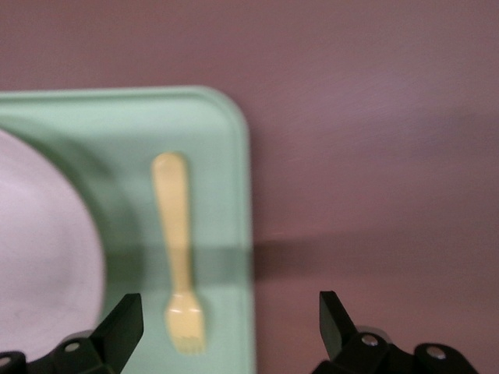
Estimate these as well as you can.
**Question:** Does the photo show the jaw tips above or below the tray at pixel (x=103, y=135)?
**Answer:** below

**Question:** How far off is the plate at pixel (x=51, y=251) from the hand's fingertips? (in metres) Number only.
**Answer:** 0.145

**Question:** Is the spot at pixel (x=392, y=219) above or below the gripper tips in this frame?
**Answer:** above

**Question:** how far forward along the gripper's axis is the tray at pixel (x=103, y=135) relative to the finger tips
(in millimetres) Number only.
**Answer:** 51

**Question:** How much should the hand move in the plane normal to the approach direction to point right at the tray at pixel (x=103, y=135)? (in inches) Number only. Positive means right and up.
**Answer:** -3.5, 3.5

